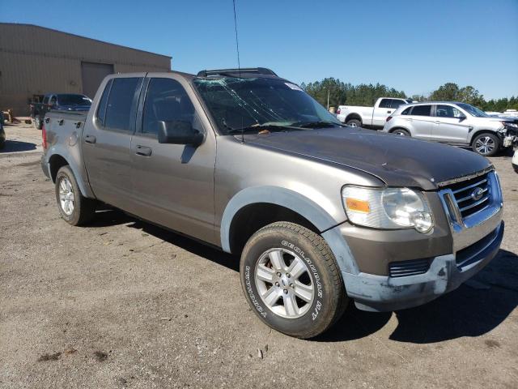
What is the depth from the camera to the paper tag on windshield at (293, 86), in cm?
427.7
